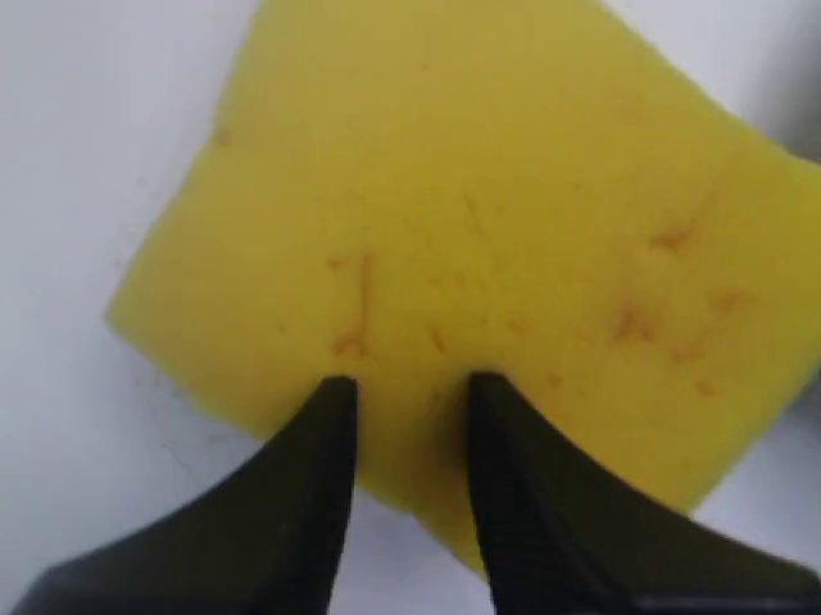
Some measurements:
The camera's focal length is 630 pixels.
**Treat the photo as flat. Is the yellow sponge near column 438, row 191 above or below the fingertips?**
above

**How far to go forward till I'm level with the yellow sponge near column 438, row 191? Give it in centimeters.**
roughly 2.4 centimeters

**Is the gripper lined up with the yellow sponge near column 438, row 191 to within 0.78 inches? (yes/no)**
no

